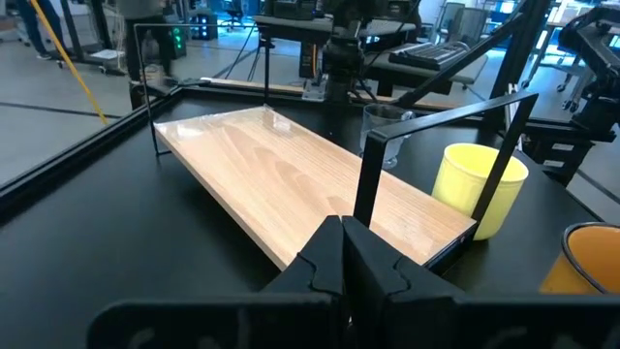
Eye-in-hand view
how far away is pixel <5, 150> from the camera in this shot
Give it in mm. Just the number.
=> 2110
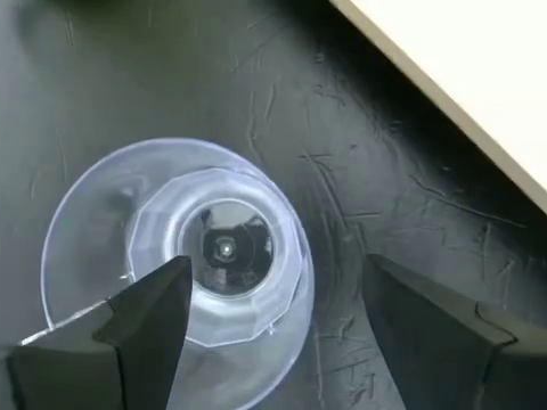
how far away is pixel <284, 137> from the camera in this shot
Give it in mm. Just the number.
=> 170
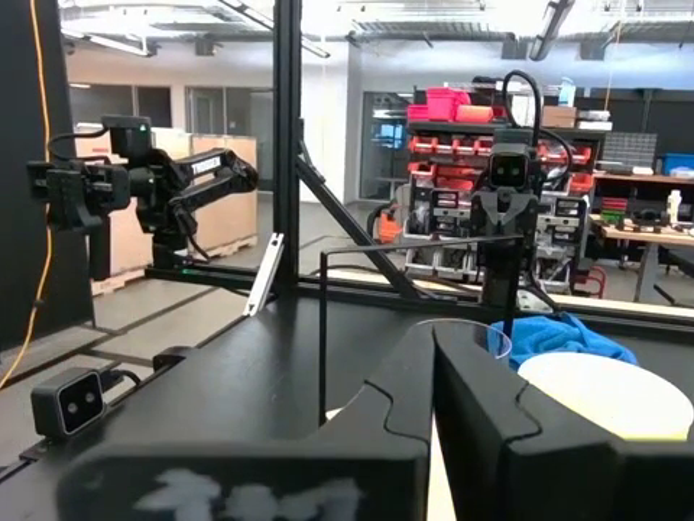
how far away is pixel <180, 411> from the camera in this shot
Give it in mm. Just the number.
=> 452
